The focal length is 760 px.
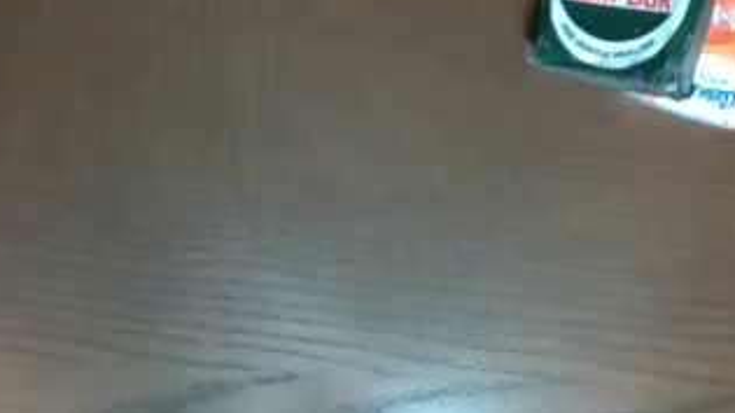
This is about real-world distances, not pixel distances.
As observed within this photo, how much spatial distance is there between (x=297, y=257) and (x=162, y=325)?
67 mm

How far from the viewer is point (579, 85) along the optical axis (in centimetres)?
32.2

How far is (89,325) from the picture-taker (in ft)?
1.140

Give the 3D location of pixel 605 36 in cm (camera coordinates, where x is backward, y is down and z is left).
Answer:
(-28.4, -6.5, -9.0)

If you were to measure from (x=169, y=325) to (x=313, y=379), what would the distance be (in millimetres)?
67

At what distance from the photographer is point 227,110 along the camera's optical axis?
13.09 inches

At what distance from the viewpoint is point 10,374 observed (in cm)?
35.2

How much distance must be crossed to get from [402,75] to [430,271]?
0.277 ft

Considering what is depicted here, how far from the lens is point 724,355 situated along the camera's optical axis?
33.2 centimetres

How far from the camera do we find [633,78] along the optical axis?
277 millimetres

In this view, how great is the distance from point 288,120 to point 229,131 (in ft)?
0.081

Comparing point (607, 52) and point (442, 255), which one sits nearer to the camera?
point (607, 52)

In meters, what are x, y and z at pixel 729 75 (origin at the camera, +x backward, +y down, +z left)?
(-0.289, -0.053, -0.143)

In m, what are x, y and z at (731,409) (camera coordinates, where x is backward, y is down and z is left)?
(-0.335, 0.097, -0.174)

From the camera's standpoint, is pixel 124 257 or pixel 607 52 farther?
pixel 124 257

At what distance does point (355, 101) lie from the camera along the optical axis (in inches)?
12.92

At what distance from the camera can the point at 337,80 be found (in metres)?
0.328

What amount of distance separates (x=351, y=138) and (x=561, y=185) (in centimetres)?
9.3

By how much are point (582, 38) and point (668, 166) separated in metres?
0.076

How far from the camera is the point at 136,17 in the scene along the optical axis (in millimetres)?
331
